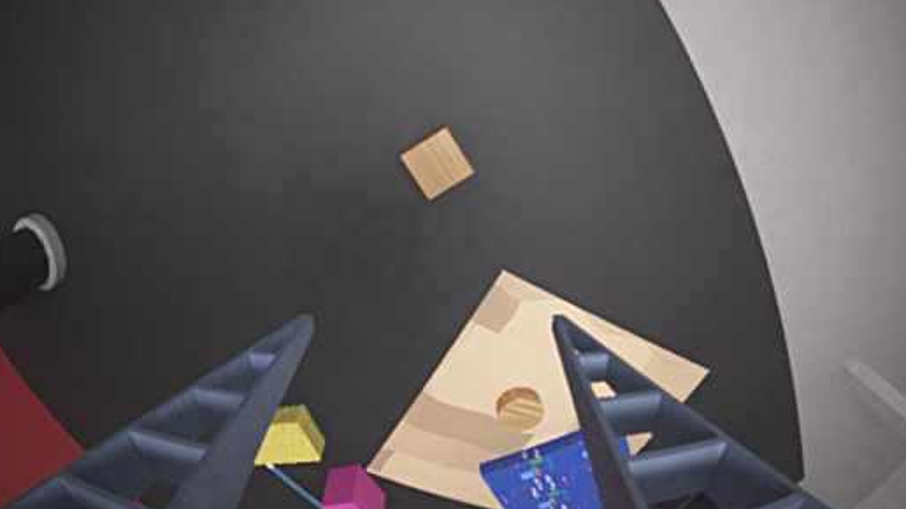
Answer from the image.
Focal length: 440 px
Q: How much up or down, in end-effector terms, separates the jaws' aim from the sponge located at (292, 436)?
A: 27.1 centimeters down
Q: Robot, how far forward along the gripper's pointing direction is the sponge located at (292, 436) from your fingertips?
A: 21.2 centimeters
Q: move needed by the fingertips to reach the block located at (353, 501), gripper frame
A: 11.8 centimeters left / 35.6 centimeters down / 19.7 centimeters forward
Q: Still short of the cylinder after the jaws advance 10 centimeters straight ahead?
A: yes
